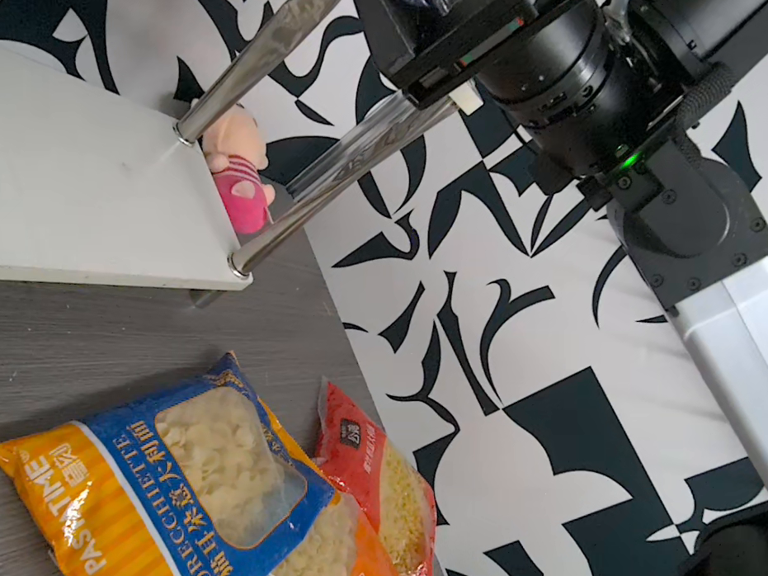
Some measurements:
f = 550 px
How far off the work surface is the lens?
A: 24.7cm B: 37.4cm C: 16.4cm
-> B
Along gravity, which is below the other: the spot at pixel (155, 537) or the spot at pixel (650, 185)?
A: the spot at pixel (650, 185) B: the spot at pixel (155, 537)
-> B
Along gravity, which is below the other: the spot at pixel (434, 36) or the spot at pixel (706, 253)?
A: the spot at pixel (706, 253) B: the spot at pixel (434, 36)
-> B
